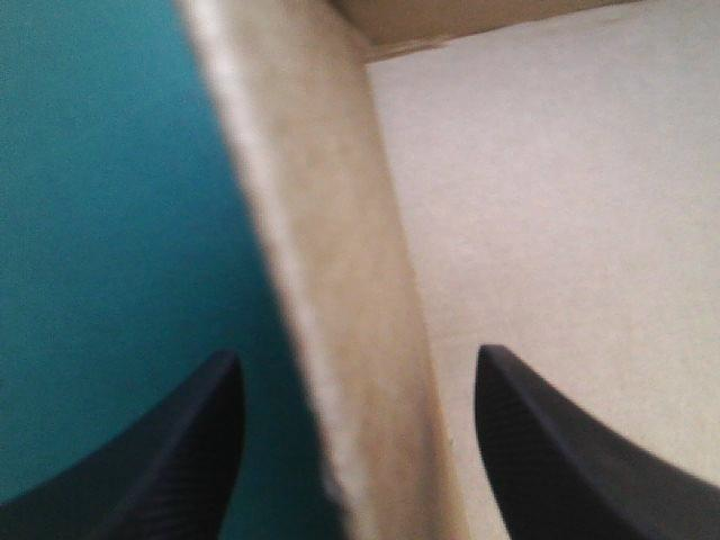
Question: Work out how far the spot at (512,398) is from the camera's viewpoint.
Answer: ~9.3 cm

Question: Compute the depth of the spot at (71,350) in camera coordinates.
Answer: ~15.7 cm

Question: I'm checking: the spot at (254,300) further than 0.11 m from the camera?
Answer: yes

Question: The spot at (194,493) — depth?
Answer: ~7.9 cm

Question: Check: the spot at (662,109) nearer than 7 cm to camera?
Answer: no

